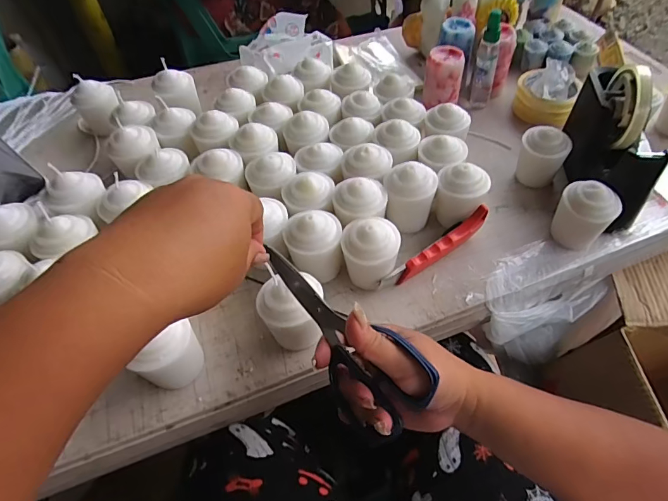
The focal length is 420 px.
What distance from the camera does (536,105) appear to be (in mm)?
581

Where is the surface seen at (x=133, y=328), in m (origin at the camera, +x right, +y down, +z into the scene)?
(-0.085, 0.033, 0.185)

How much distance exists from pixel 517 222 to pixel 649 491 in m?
0.293

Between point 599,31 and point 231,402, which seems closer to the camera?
point 231,402

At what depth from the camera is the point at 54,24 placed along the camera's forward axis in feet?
6.154

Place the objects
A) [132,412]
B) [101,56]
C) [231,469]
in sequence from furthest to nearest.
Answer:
[101,56] > [231,469] > [132,412]

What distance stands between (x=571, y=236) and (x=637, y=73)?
183mm

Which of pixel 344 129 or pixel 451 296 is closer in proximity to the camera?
pixel 451 296

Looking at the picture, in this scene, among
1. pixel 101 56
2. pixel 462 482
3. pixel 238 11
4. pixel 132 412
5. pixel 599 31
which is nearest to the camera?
pixel 132 412

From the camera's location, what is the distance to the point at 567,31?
0.661 metres

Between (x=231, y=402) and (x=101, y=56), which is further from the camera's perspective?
(x=101, y=56)

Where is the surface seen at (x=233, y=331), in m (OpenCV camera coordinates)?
(-0.098, 0.080, 0.422)

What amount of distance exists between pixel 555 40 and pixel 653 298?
424 millimetres

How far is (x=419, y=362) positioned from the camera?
11.25 inches

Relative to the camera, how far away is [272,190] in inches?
18.13

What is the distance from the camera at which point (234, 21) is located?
135.1 cm

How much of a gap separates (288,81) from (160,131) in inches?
7.04

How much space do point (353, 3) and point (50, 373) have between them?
1247 millimetres

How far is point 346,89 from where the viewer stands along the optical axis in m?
0.594

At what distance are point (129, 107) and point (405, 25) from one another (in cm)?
45.9

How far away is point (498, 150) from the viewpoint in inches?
22.45

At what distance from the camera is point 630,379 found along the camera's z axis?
18.41 inches

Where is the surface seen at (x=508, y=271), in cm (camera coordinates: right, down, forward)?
(18.9, 2.2, 43.6)
